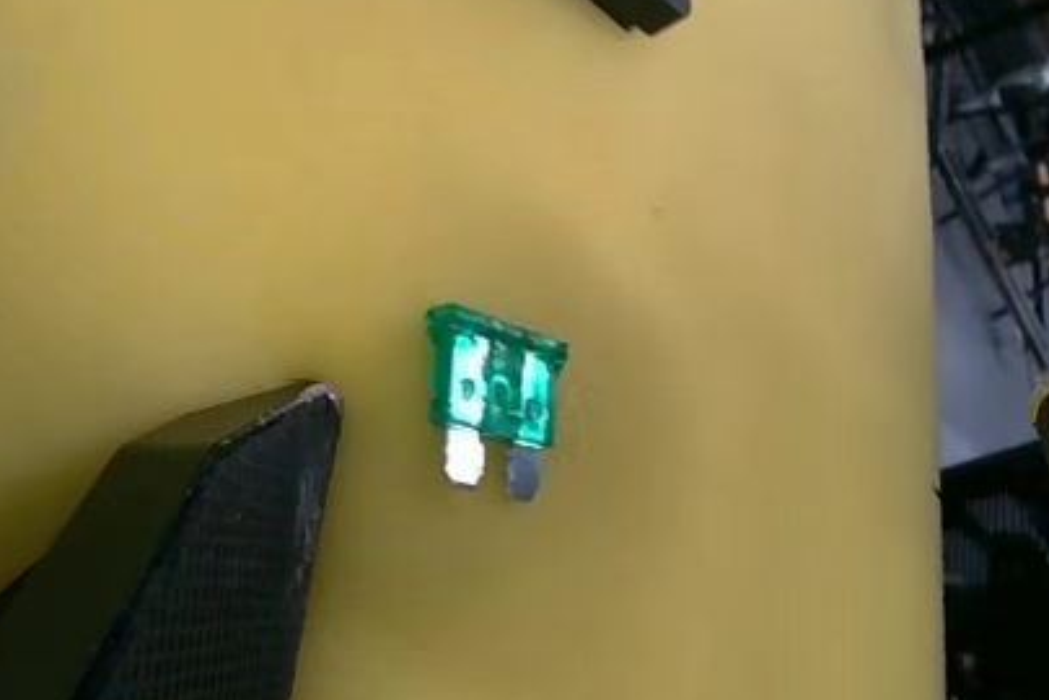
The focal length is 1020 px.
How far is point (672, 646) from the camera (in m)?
0.119
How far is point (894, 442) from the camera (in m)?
0.202
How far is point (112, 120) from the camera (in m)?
0.084
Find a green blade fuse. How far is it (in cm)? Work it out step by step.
Position in the image: (493, 397)
Edges: (470, 484), (500, 321)
Apparent span = √((500 - 470)² + (484 - 321)²) = 166 px
Real span ≈ 1.7 cm
Depth = focal length × real span / apparent span = 1020 × 1.7 / 166 = 10.4 cm
